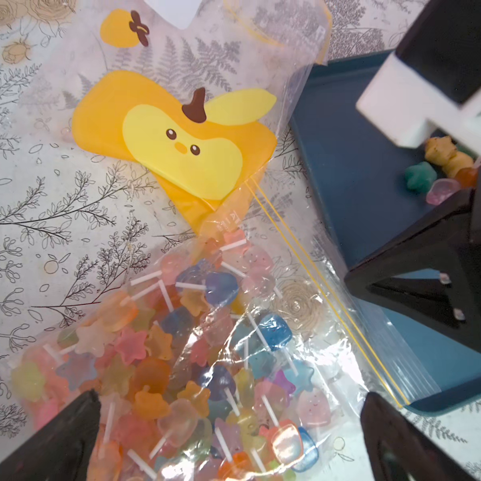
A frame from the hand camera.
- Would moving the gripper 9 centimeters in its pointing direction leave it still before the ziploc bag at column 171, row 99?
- Yep.
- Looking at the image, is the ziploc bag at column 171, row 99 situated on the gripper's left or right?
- Left.
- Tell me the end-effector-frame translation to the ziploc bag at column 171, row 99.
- Left: 4.3 centimeters, up: 9.0 centimeters and forward: 15.0 centimeters.
